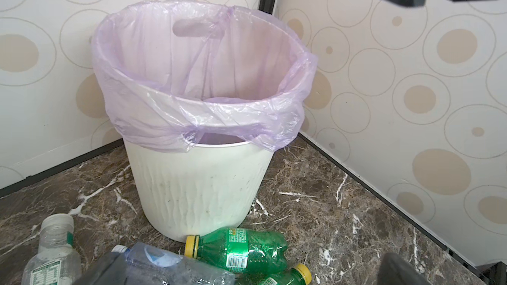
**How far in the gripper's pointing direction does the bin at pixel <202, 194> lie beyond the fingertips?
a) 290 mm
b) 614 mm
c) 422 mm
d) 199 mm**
d

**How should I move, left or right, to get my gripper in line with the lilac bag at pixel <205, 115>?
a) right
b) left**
b

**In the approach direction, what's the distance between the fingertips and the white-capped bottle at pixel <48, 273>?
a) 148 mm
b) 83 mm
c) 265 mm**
a

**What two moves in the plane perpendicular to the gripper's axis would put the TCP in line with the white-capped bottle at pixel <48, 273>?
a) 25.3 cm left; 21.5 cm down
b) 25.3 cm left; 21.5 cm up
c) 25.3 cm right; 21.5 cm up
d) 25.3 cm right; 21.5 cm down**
a

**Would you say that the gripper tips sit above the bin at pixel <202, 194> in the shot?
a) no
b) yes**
a

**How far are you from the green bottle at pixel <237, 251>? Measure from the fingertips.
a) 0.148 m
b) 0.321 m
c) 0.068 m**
b

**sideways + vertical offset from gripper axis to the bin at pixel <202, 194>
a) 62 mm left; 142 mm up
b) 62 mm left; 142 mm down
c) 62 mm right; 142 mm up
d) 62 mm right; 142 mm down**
b

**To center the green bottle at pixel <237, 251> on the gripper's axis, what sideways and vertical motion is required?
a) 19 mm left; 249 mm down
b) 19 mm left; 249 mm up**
a

